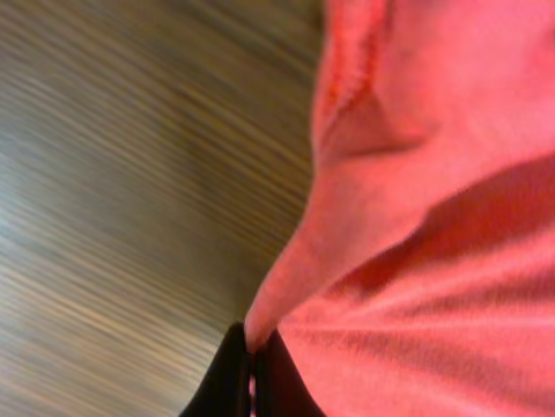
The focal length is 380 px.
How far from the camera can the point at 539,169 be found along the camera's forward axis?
3.92 inches

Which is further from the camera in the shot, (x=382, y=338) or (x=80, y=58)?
(x=382, y=338)

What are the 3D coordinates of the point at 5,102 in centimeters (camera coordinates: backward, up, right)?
(-8.2, 2.4, -6.3)

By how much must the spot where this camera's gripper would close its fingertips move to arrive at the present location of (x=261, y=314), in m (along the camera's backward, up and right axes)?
(-0.004, 0.006, 0.002)

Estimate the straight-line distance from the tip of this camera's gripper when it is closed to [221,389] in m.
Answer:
0.033

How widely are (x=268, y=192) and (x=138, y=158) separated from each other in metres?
0.032

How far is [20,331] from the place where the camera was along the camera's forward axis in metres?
0.094

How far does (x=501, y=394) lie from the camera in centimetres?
11.9

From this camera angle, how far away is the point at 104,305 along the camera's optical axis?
0.311ft

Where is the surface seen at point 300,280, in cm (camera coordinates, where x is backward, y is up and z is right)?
(-9.7, -1.9, 0.6)

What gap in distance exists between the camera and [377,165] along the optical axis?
92mm

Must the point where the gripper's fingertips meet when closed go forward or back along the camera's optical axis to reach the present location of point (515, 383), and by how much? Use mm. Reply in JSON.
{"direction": "forward", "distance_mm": 24}

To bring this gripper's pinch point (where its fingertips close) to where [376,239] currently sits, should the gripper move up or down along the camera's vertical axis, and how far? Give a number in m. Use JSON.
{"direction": "up", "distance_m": 0.026}

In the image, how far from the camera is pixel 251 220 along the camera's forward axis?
0.094m

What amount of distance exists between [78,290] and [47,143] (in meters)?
0.037

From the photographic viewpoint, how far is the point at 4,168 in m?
0.085

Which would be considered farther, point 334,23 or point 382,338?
point 382,338

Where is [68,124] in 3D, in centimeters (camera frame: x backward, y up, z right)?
(-8.5, 2.0, -4.9)

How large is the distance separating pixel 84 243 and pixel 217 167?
3.8 centimetres

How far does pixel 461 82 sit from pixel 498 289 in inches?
2.26

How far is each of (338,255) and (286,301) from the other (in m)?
0.018

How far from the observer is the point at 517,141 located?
0.096m

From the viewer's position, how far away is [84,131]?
0.280ft

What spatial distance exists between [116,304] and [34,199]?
3.3 centimetres

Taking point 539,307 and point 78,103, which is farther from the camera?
point 539,307
